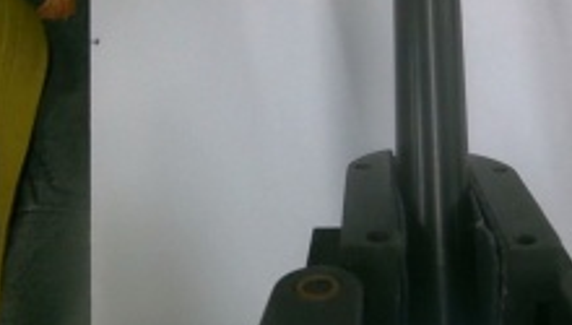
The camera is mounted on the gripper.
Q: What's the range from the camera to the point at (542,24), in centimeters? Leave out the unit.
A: 17.1
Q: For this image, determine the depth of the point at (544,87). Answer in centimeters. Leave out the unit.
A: 16.5
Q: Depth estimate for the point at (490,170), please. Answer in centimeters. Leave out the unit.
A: 9.3
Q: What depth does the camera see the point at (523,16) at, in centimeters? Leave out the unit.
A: 17.3
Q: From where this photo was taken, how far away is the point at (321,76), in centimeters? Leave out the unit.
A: 18.2
